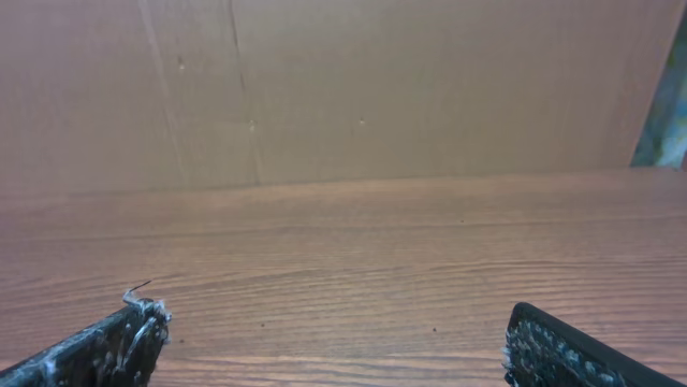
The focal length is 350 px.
Find the distance between the point at 335,157 and the point at 337,272. Answer in m. Tell me briefly.
approx 0.267 m
Depth of the point at 158,318 from the viewer? Answer in m. Tell me briefly.
Depth: 0.091 m.
I need to know if the point at 337,272 is closer than 0.2 m to the camera.
no
Which is nearer to us in this shot, the point at 49,231 or the point at 447,227? Tell me briefly.
The point at 447,227, by the look of it.
How far off is the point at 96,231 from whoever took this picture? Answer in m. Answer in a sentence.
Its depth is about 0.531 m.
The point at 96,231 is how far from the point at 158,318? Answer in m. Tell me briefly.
Approximately 0.550 m.
Where along the depth axis is the point at 352,219, counting from the camera? Answer in m. Tell me briefly.
About 0.506 m.
